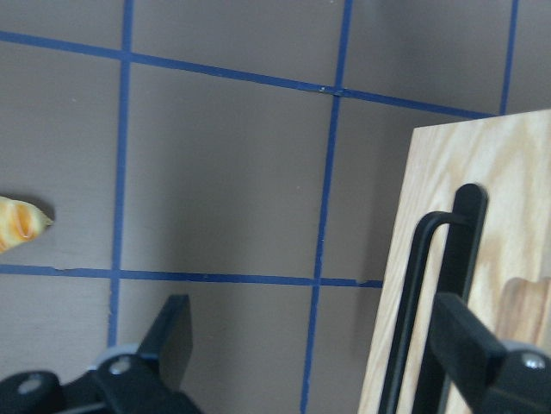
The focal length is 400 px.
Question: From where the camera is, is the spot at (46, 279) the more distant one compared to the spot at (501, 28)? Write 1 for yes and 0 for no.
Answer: 0

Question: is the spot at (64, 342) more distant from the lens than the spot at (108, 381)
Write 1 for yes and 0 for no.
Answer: 1

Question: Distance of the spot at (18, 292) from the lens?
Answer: The spot at (18, 292) sits about 434 millimetres away.

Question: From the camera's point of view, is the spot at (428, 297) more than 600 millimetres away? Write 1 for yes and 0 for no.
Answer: 0

